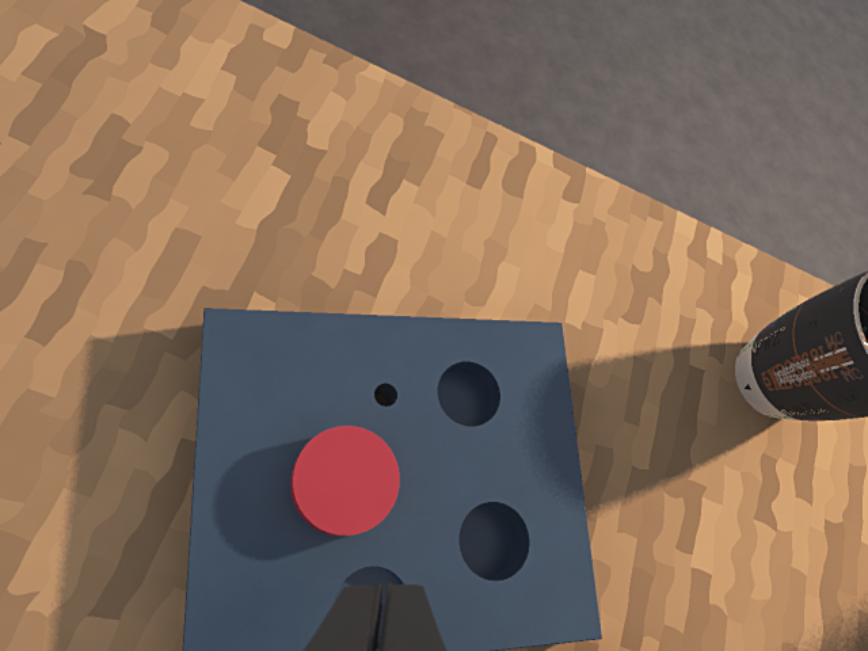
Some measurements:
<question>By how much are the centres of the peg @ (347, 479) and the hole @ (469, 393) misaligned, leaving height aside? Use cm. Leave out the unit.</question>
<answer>7</answer>
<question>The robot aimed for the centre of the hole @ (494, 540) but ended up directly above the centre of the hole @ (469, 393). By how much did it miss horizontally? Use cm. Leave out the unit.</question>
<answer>7</answer>
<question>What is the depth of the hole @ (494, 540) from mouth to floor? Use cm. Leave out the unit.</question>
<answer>2</answer>
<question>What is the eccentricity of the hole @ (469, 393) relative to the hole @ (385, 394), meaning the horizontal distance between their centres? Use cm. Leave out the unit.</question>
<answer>4</answer>
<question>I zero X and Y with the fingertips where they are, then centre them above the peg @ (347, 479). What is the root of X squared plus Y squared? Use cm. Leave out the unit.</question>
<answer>4</answer>
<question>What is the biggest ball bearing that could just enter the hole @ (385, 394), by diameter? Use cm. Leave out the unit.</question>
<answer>1</answer>
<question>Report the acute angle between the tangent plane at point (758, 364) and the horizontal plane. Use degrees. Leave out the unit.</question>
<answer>79</answer>
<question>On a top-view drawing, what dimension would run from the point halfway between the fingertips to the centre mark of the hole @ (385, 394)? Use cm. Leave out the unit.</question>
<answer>8</answer>
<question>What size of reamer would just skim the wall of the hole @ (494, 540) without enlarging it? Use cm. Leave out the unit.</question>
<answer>3</answer>
